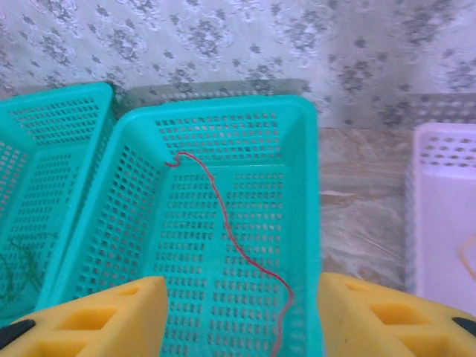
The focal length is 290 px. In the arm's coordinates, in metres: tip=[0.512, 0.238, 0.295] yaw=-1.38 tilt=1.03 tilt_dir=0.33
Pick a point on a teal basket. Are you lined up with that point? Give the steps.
Teal basket: at (151, 221)
Going straight down, the gripper lands at: (298, 339)
Gap right in the picture: about -0.188 m
Gap up in the picture: about 0.153 m
Picture right, in the arm's axes = (cos(yaw), sin(yaw)) = (cos(-1.38), sin(-1.38)) = (0.190, -0.982)
Picture up, in the arm's axes = (-sin(yaw), cos(yaw)) = (0.982, 0.190)
Move = gap right * picture right + gap up * picture up = -0.188 * (0.190, -0.982) + 0.153 * (0.982, 0.190) = (0.115, 0.214) m
New position = tip + move = (0.512, 0.238) + (0.115, 0.214) = (0.627, 0.452) m
Length of the move = sqrt(0.115^2 + 0.214^2) = 0.243 m
Lined up (within 0.02 m)? 0.243 >= 0.02, so no
